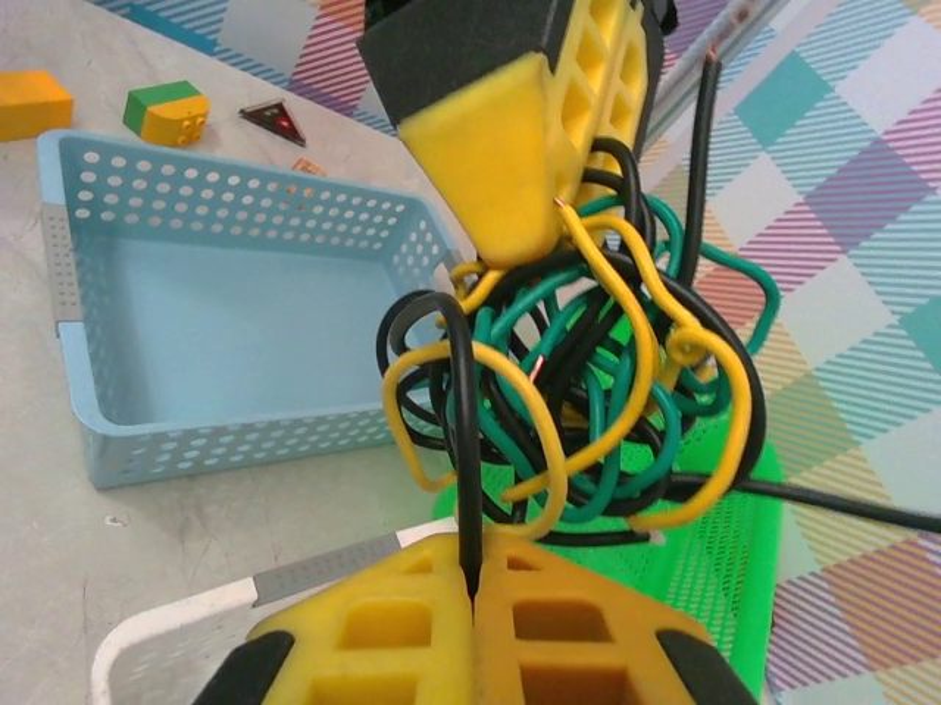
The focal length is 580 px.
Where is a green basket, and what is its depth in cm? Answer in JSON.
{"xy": [713, 566], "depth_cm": 50.1}
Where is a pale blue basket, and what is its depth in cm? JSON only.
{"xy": [224, 290], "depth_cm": 44.4}
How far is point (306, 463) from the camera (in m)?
0.399
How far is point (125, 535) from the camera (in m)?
0.314
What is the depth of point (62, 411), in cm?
33.3
